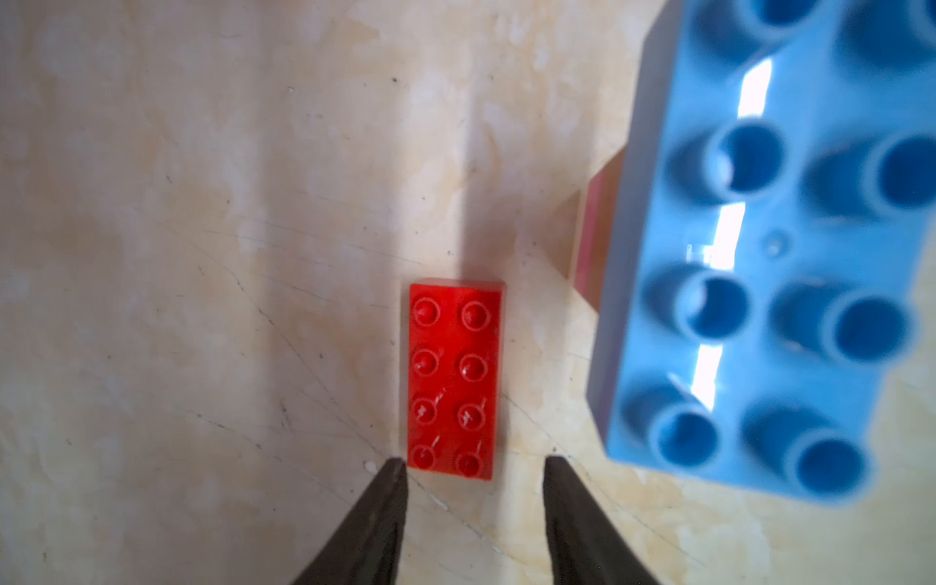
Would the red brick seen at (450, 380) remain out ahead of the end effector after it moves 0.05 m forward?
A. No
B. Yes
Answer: A.
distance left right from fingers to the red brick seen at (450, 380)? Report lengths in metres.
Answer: left by 0.008 m
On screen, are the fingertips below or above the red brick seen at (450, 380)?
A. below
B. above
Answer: A.
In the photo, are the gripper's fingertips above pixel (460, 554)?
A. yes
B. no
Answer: A.
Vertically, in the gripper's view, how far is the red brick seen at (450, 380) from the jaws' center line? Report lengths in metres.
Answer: up by 0.011 m
